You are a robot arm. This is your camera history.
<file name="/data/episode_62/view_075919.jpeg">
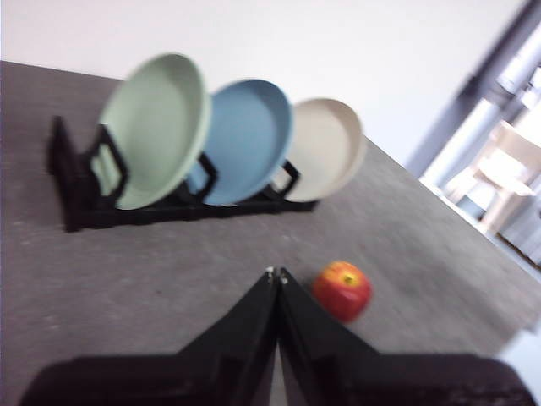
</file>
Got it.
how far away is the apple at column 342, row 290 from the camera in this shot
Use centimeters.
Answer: around 45.9 centimeters
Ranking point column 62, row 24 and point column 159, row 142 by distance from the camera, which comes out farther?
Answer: point column 62, row 24
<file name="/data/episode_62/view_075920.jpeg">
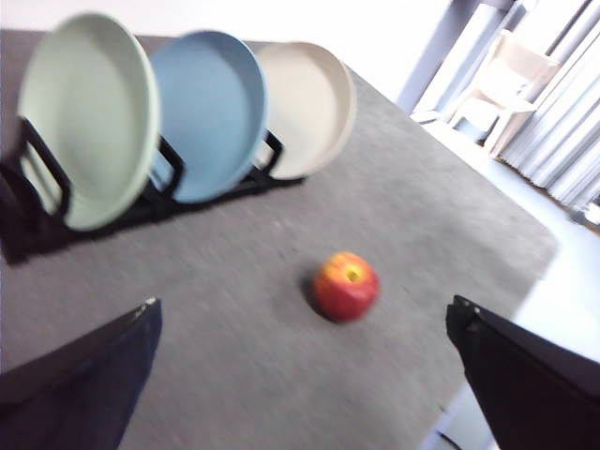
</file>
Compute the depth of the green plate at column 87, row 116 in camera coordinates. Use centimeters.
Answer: around 44.2 centimeters
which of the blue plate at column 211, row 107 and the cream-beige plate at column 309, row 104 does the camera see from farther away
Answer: the cream-beige plate
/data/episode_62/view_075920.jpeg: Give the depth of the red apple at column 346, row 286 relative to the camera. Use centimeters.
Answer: around 45.9 centimeters
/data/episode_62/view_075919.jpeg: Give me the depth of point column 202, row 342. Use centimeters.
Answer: around 8.4 centimeters
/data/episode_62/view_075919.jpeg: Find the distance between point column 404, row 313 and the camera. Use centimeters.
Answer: around 57.0 centimeters
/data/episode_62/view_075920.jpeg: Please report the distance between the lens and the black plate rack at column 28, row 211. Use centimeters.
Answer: around 41.4 centimeters
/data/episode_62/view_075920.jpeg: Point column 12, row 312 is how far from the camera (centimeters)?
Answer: around 36.5 centimeters
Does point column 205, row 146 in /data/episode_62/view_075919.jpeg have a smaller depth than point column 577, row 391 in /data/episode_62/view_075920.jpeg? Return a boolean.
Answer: false
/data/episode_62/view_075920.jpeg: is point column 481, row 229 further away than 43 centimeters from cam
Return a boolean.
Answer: true
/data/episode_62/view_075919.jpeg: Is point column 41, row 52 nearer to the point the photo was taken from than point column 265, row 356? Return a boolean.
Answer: false
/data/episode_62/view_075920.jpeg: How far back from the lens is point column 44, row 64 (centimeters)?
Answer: around 44.5 centimeters
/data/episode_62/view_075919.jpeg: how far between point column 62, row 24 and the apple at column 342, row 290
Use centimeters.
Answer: around 65.7 centimeters
